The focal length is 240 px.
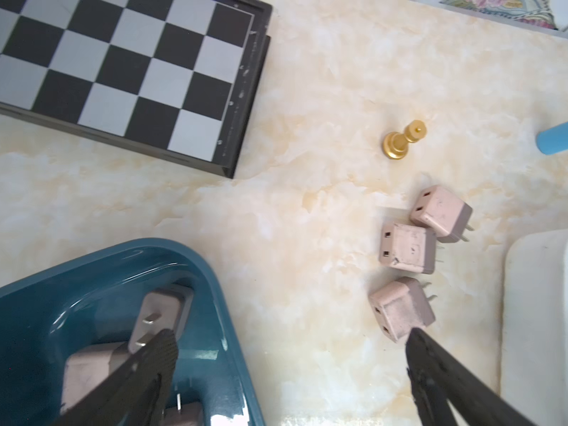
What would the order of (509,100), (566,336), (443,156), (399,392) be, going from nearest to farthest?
1. (566,336)
2. (399,392)
3. (443,156)
4. (509,100)

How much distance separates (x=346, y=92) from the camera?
0.266 m

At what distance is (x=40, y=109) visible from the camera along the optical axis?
0.194 metres

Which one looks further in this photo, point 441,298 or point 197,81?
point 441,298

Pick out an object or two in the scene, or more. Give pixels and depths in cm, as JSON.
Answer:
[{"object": "prongs-up pink plug", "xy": [161, 313], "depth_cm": 17.6}]

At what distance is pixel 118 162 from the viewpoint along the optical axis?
0.231m

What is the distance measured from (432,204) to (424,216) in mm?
14

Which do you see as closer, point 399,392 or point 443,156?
point 399,392

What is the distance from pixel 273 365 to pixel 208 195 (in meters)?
0.161

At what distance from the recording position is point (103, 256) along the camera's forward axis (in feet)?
0.532

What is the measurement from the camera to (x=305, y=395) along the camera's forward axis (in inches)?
8.70

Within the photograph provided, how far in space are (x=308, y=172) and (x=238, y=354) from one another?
16.5 cm

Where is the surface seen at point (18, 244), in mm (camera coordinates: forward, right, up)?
(215, -227, -25)

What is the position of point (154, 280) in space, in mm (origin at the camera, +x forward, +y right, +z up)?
(219, -115, -57)

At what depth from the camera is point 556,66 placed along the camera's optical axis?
1.001 feet

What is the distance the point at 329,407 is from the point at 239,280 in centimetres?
13.8

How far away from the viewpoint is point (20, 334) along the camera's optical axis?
0.623 ft

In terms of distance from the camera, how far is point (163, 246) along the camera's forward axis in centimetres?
16.4
